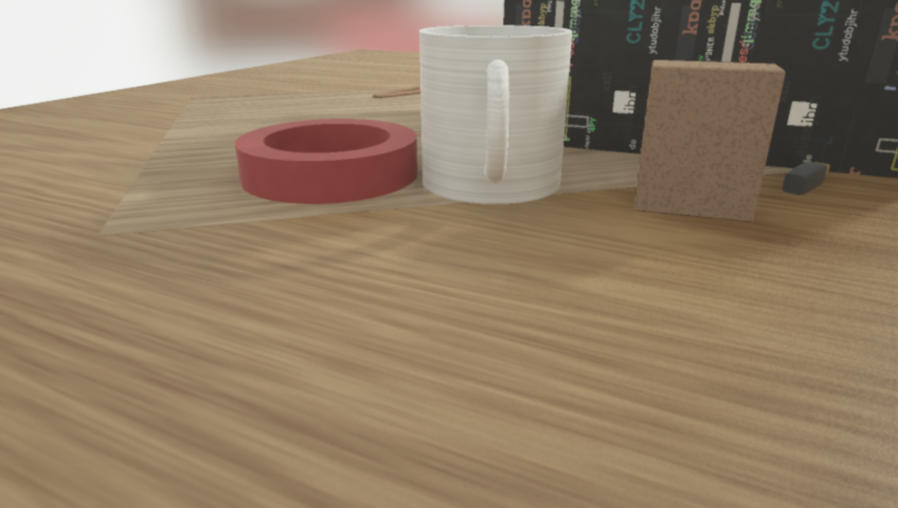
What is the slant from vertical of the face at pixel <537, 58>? about 0°
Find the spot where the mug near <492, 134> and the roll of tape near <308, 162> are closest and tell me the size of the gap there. about 0.4 centimetres
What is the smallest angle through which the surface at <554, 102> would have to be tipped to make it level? about 90°
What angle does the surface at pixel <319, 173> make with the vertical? about 0°
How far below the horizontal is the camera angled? about 24°
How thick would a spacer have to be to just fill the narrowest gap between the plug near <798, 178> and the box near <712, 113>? about 3.8 centimetres
